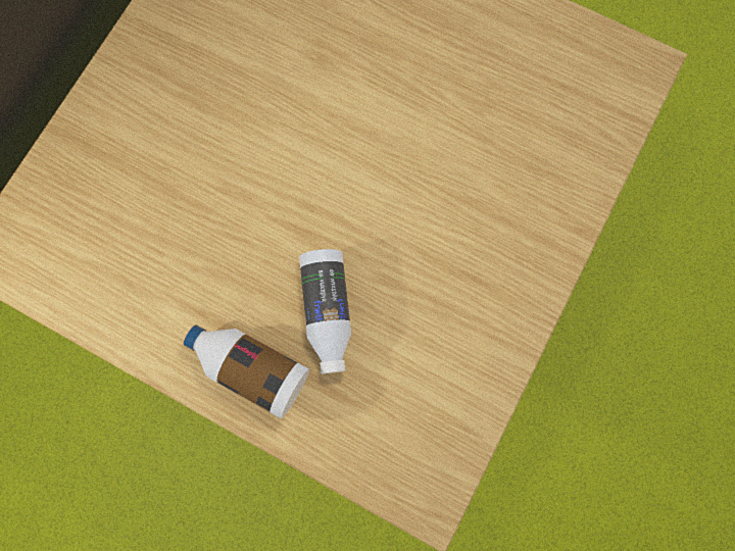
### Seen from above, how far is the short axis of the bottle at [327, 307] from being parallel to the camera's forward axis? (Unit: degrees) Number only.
83

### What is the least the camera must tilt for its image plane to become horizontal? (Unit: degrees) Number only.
11

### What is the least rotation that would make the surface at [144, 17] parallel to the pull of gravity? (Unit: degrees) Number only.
90

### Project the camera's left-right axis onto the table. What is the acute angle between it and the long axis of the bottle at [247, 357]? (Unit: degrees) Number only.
28

